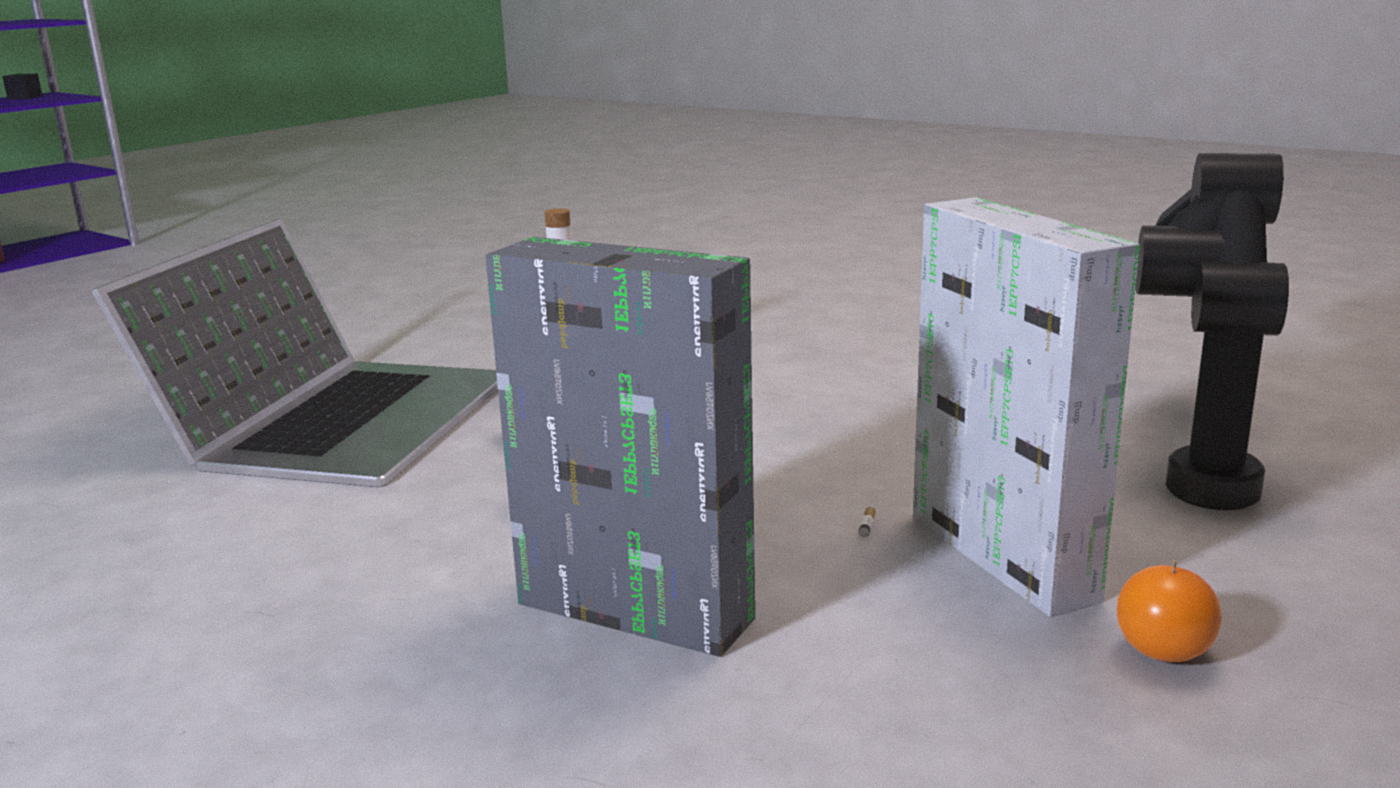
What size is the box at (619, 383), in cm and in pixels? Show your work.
Actual size ≈ 31.3 cm
Opposite edges: (617, 245), (623, 631)
Size in the image = sqrt((623 - 617)^2 + (631 - 245)^2) = 386 px
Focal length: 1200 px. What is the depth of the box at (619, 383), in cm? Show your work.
Depth = focal length * actual size / size in the image = 1200 * 31.3 / 386 = 97.3 cm
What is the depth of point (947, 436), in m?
1.07
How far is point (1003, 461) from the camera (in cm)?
100.3
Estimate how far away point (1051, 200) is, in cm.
249.7
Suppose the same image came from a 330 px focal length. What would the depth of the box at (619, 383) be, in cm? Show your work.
Depth = focal length * actual size / size in the image = 330 * 31.3 / 386 = 26.8 cm
